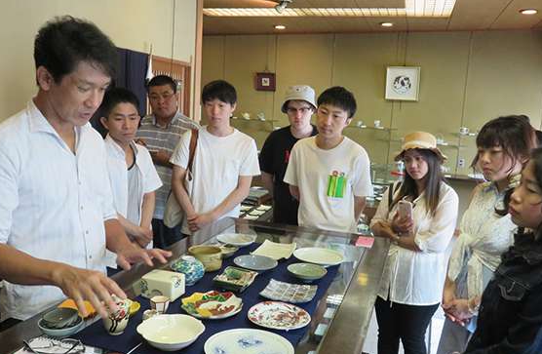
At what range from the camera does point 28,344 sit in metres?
0.97

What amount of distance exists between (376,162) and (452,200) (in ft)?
14.2

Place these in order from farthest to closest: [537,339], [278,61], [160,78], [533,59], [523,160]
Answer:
[278,61] → [533,59] → [160,78] → [523,160] → [537,339]

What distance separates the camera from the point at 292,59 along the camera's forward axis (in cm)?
663

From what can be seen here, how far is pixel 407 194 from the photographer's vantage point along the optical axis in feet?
7.12

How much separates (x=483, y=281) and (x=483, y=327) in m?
0.50

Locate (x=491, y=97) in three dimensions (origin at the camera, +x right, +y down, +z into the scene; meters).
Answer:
(2.93, -1.06, 5.88)

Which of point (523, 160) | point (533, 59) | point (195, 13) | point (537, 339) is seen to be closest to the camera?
point (537, 339)

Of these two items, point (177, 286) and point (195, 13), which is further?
point (195, 13)

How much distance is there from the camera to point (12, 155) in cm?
120

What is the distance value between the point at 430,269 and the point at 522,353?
3.03ft

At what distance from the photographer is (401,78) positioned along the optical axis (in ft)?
20.2

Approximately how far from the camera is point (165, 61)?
150 inches

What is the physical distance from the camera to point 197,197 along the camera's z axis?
2385 mm

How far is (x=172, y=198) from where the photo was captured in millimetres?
2560

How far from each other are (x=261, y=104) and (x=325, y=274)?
18.6ft

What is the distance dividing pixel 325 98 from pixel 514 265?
1.27 meters

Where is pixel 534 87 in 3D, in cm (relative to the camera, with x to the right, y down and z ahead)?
(339, -115, 569)

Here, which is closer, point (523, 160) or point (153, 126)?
point (523, 160)

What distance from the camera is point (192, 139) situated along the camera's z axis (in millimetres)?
2401

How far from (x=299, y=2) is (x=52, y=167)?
12.2ft

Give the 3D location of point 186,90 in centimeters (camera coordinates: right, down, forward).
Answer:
(-82, -84, 425)

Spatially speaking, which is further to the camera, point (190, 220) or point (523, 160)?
point (190, 220)
